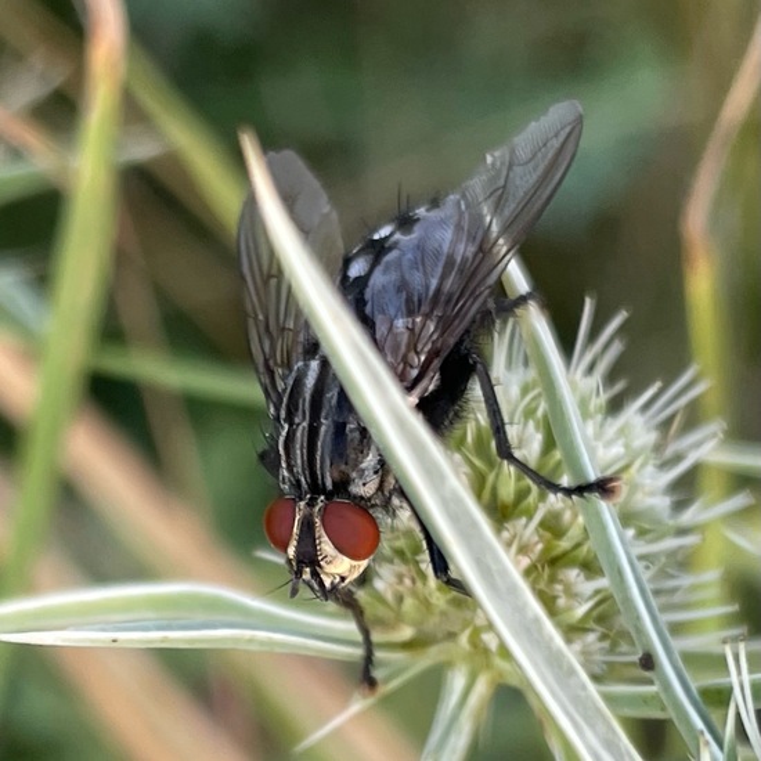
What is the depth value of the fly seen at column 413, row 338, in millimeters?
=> Around 38 mm
